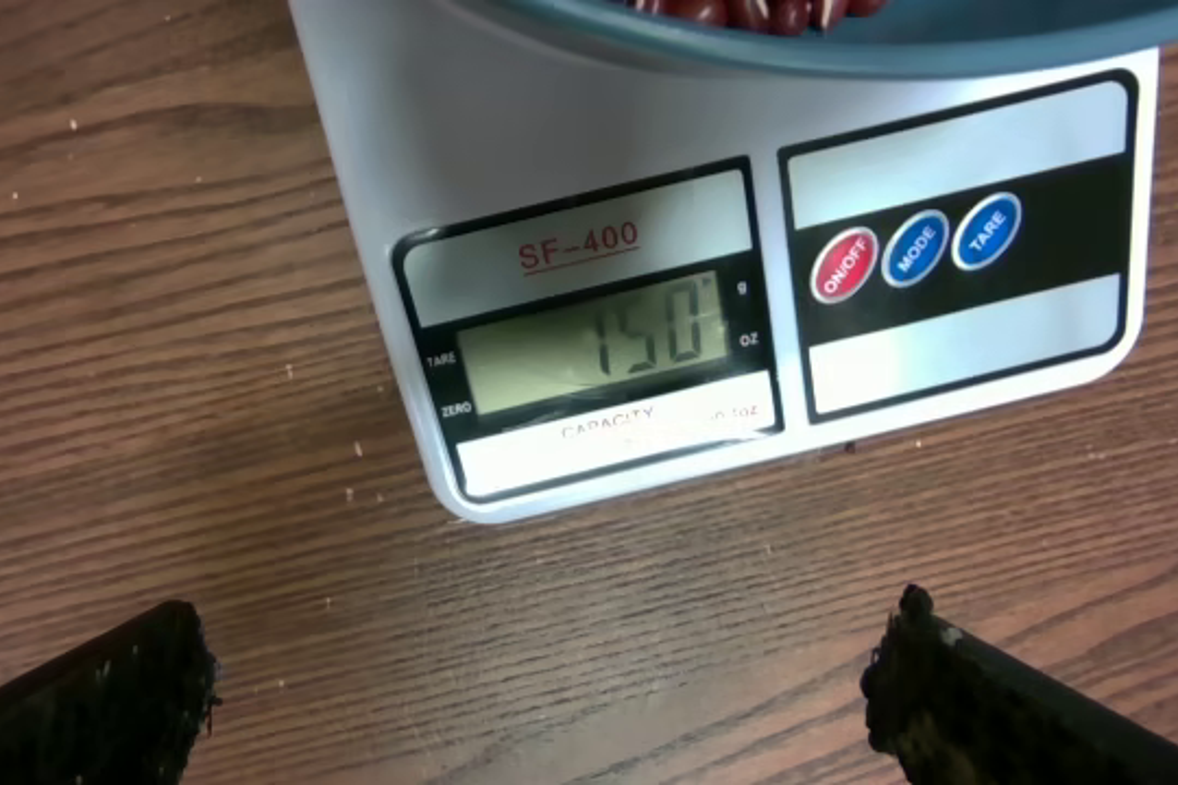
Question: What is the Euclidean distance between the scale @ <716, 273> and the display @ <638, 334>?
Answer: ~0.7in

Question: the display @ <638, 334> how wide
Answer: Around 0.7in across.

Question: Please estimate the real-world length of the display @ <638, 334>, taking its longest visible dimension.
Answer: It measures roughly 2.0in.

